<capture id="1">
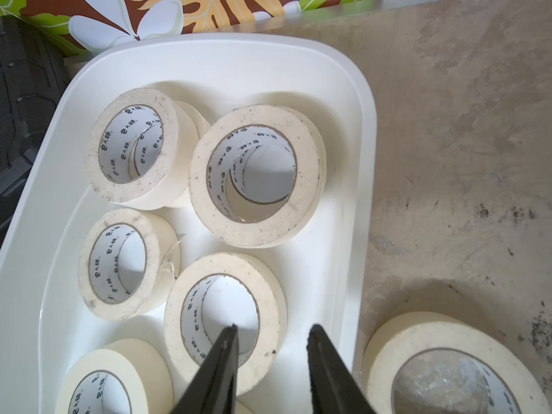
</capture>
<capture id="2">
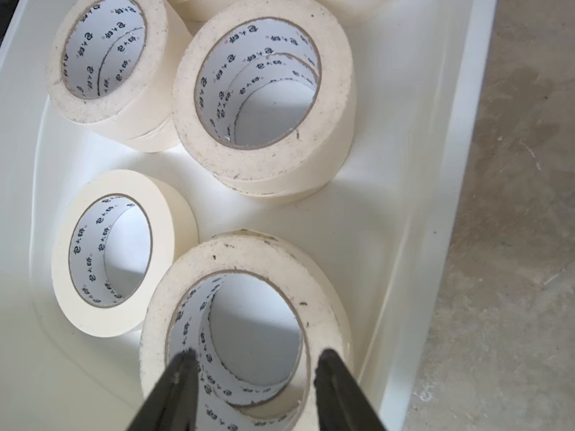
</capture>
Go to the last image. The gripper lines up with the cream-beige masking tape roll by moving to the left.
